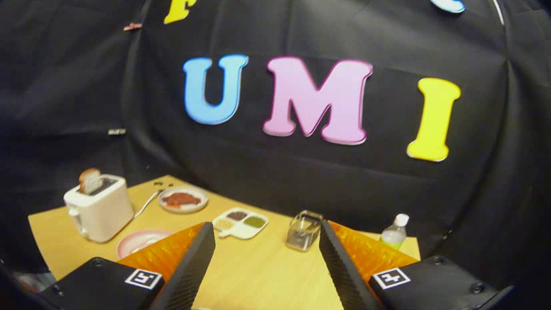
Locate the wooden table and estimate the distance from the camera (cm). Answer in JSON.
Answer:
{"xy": [266, 285], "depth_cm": 41.9}

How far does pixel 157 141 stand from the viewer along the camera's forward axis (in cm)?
104.6

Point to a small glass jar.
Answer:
(304,231)

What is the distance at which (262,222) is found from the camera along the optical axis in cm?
67.5

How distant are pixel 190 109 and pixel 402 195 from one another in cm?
92.8

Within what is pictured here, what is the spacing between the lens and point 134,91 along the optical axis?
3.342 feet

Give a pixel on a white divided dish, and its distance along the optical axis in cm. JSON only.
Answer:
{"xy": [240, 223], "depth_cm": 66.3}

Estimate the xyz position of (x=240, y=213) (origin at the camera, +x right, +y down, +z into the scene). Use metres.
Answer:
(-0.120, 0.230, 0.722)

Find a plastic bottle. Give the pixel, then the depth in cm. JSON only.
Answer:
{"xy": [394, 232], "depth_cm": 40.8}

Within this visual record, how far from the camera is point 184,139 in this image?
94.0cm

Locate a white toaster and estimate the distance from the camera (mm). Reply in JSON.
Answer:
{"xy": [100, 209], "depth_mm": 428}

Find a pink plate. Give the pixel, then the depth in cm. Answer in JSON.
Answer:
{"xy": [140, 240], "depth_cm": 48.2}

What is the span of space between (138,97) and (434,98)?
1400mm

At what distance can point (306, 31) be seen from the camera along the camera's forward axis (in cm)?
64.0

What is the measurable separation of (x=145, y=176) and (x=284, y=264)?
3.413ft

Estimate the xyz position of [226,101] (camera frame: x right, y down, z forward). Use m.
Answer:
(-0.191, -0.238, 0.806)

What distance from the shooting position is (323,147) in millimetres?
713

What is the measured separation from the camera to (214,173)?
0.91 metres

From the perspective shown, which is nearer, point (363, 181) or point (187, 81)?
point (363, 181)

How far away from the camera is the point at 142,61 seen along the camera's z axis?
0.97 meters

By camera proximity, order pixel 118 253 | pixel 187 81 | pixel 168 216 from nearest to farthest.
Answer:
pixel 118 253 < pixel 168 216 < pixel 187 81

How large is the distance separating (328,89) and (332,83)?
0.083 feet

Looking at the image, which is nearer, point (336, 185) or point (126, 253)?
point (126, 253)
